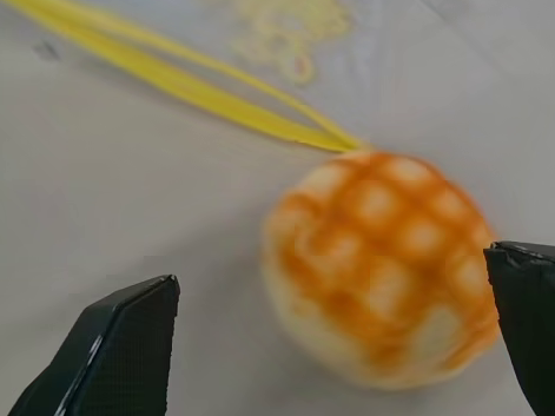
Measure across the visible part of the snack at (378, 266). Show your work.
Actual span ≈ 8.2 cm
Edge pixels: (372, 149), (385, 389)
Span in pixels = sqrt((385 - 372)^2 + (389 - 149)^2) = 240 px
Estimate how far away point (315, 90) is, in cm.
21.8
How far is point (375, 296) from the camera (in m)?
0.139
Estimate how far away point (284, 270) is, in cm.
14.9
